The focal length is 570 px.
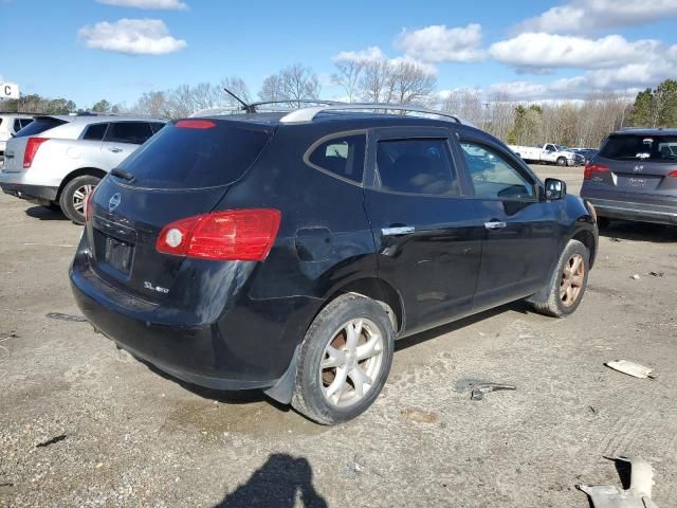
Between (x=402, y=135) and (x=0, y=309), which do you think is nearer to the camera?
(x=402, y=135)

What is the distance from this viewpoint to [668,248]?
9109 mm

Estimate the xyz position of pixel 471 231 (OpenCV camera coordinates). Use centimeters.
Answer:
(91, -16, 392)

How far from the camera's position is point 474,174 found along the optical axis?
4129 millimetres

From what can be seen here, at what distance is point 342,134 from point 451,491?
2.00 metres

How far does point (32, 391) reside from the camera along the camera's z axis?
356 centimetres

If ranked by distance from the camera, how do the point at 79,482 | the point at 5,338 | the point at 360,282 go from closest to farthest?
the point at 79,482 < the point at 360,282 < the point at 5,338

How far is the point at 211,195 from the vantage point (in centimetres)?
287

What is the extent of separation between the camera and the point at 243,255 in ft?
8.98

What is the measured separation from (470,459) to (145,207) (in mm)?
2165

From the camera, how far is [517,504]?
2.67 m

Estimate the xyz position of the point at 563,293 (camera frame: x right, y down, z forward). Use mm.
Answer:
(2079, 367, 5305)

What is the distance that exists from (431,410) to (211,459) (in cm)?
136

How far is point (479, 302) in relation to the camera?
165 inches

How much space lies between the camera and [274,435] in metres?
3.17

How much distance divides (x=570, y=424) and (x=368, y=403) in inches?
47.4

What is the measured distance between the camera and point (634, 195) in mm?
8867

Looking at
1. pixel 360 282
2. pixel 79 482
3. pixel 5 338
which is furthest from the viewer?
pixel 5 338

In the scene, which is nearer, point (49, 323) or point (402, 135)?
point (402, 135)

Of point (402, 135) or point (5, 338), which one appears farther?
point (5, 338)

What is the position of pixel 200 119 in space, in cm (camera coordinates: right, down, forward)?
(-83, -81, 345)

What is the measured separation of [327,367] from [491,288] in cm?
165

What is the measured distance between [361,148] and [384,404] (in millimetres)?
1581
